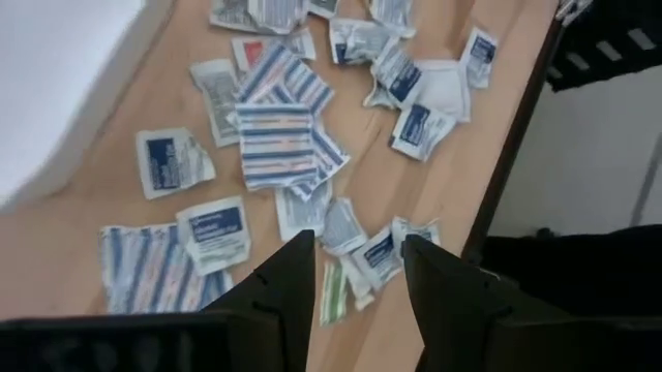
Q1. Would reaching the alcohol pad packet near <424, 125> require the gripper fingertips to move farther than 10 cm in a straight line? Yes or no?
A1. yes

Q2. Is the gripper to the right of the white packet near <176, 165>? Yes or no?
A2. yes

